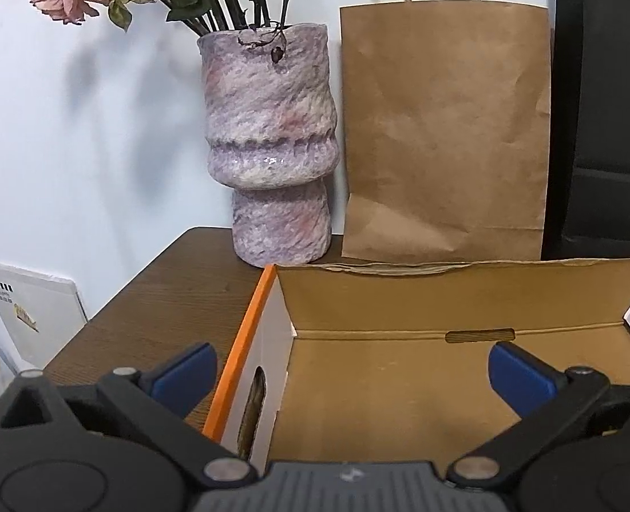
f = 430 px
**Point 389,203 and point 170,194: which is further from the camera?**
point 170,194

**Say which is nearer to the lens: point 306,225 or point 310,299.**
point 310,299

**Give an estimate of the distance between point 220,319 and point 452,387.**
21.0 cm

